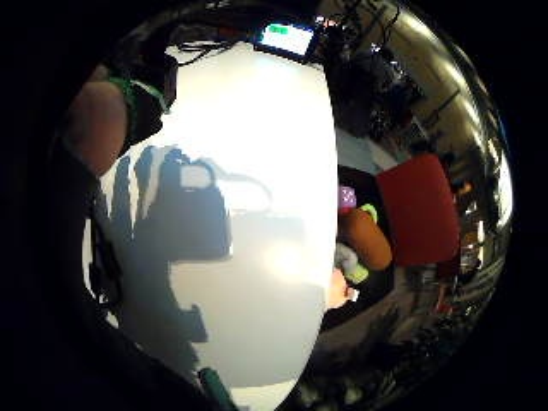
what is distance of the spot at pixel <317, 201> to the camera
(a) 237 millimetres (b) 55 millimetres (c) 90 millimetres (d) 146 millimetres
c
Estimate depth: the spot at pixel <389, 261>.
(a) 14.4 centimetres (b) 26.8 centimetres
b
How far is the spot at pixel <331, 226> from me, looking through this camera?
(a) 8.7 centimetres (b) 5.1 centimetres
a
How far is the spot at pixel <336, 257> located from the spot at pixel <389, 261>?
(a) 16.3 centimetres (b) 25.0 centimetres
a
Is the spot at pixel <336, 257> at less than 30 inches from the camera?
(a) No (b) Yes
b
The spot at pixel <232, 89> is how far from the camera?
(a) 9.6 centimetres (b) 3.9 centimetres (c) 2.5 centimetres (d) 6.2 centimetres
a
